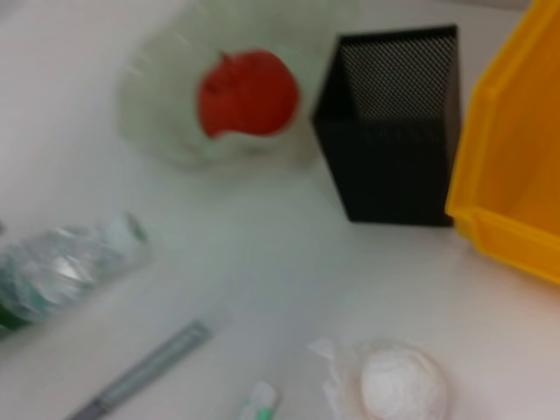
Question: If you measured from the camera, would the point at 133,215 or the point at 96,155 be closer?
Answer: It looks like the point at 133,215 is nearer.

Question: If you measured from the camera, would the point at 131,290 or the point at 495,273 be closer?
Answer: It looks like the point at 495,273 is nearer.

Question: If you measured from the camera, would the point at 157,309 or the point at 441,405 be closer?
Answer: It looks like the point at 441,405 is nearer.

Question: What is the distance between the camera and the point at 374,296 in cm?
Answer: I'd estimate 33.6 cm.

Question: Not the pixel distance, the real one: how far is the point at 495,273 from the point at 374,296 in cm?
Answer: I'd say 7.3 cm.

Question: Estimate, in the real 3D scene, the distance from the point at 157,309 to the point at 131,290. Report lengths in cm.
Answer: Roughly 3.2 cm in a straight line.

